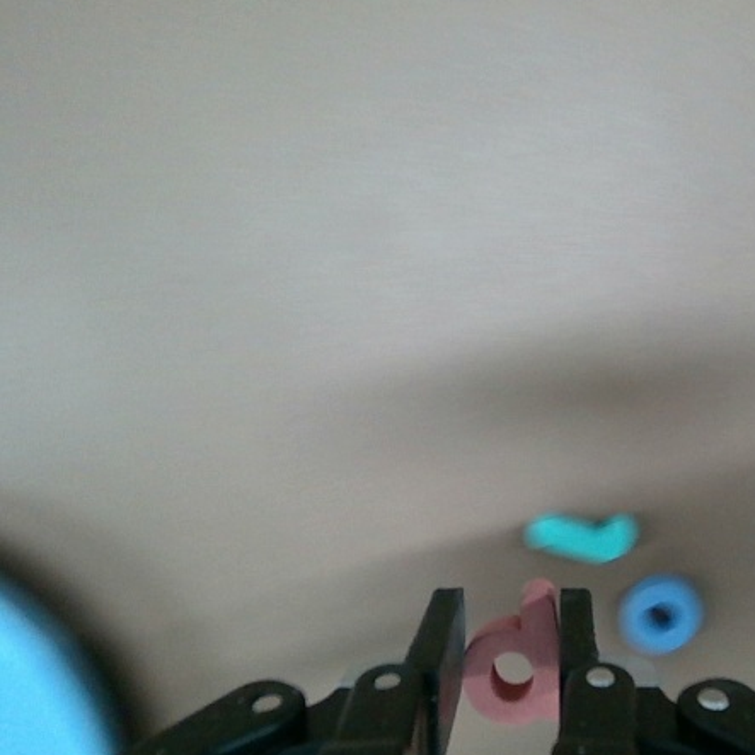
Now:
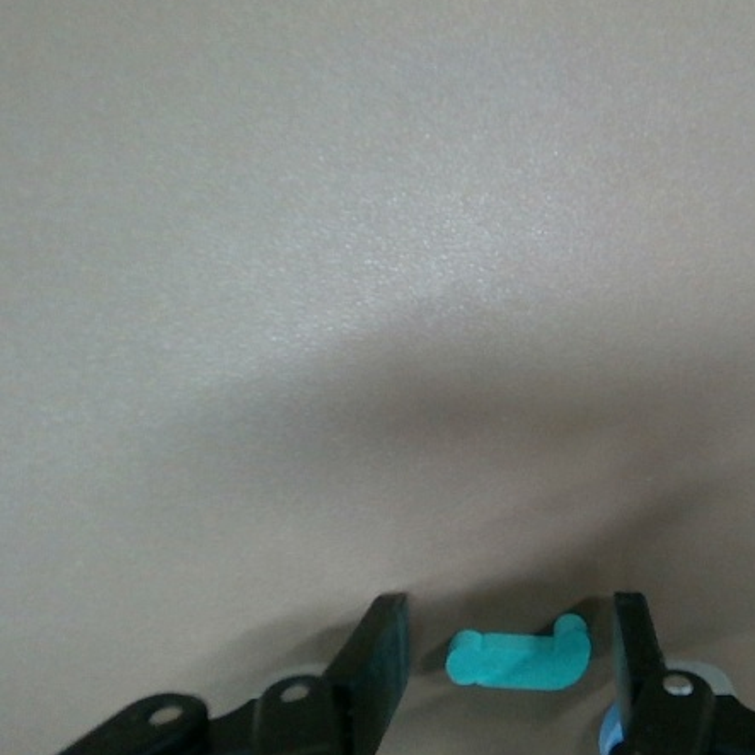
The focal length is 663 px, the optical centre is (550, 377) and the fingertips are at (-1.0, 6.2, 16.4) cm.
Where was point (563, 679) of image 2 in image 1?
[610, 555]
